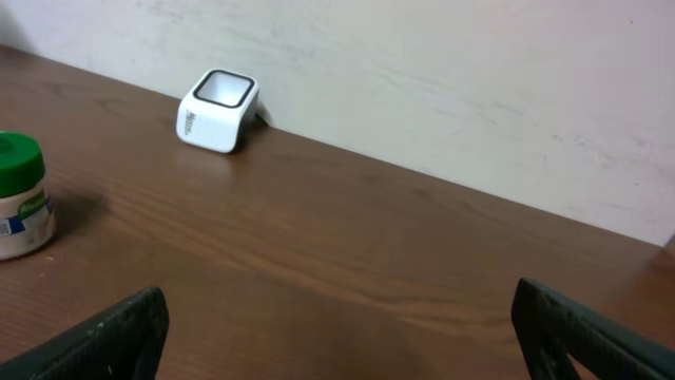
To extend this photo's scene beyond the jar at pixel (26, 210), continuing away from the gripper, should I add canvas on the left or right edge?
left

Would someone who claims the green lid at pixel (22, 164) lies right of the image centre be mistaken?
yes

